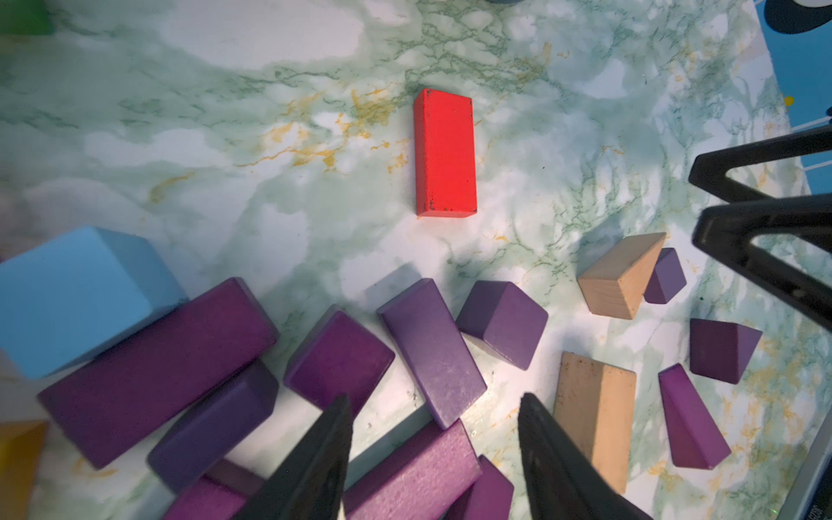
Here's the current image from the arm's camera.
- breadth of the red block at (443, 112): 3.2 centimeters
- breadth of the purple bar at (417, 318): 2.9 centimeters
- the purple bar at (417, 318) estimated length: 6.3 centimeters
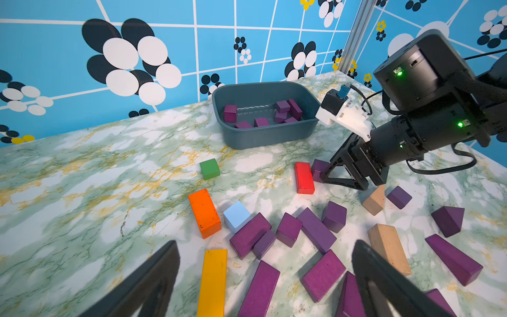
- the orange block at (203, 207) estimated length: 6.4 centimeters
